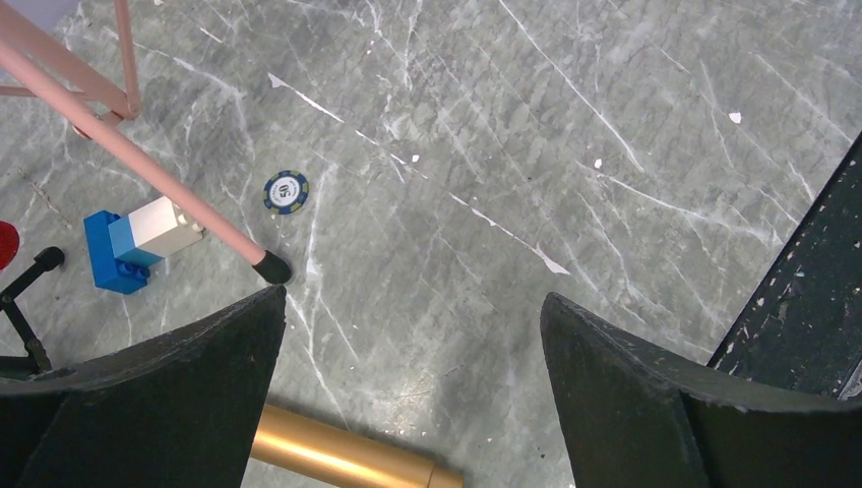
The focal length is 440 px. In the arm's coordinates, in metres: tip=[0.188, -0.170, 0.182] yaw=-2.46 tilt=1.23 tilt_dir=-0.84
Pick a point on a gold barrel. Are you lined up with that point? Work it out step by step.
Gold barrel: at (300, 444)
Where the gripper would land if lowered vertically: (460, 351)
Error right in the picture ≈ -0.102 m
Error up in the picture ≈ -0.060 m
Picture right, in the arm's axes = (cos(yaw), sin(yaw)) = (cos(-2.46), sin(-2.46)) = (-0.777, -0.630)
Picture up, in the arm's axes = (-sin(yaw), cos(yaw)) = (0.630, -0.777)
Move = error right × picture right + error up × picture up = -0.102 × (-0.777, -0.630) + (-0.060) × (0.630, -0.777) = (0.041, 0.111) m
Target = tip + move = (0.188, -0.170) + (0.041, 0.111) = (0.229, -0.059) m
Length of the move = √(0.041² + 0.111²) = 0.118 m
Lined up (within 0.02 m)? 0.118 ≥ 0.02, so no
